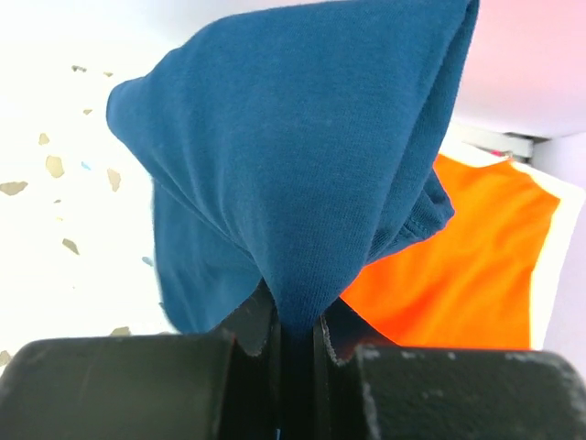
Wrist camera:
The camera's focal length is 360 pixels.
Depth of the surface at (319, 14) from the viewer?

9.5 centimetres.

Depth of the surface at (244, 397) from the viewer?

4.5 centimetres.

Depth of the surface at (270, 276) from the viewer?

9.3 centimetres.

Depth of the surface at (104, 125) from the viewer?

27.5 centimetres.

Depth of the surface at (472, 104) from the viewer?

33.0 centimetres.

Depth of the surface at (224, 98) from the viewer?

10.6 centimetres.

